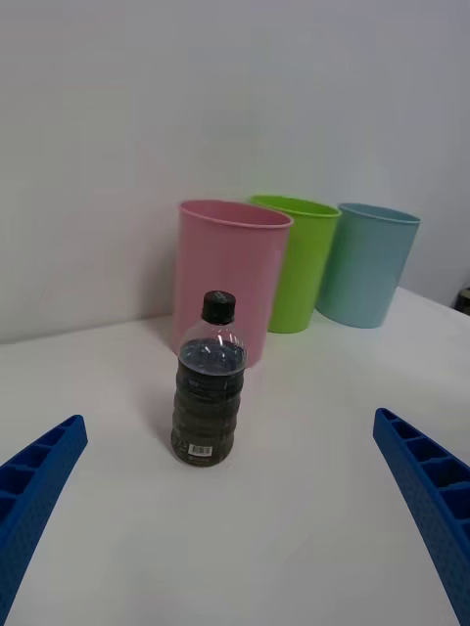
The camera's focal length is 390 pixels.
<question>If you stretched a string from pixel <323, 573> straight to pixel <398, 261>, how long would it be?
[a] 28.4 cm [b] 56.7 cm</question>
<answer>[b]</answer>
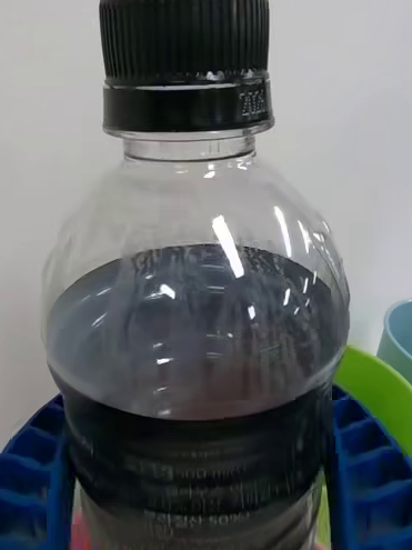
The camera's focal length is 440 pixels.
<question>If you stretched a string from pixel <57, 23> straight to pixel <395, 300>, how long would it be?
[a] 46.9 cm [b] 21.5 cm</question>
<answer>[a]</answer>
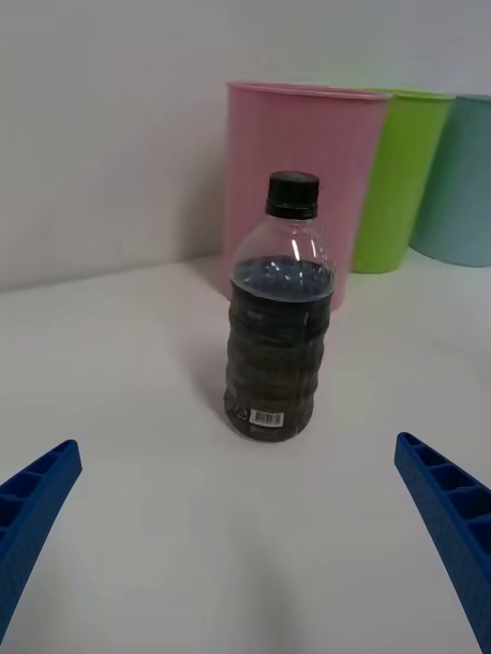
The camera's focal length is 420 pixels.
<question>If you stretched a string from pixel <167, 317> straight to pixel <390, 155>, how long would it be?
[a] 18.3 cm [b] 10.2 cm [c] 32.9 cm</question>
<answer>[c]</answer>
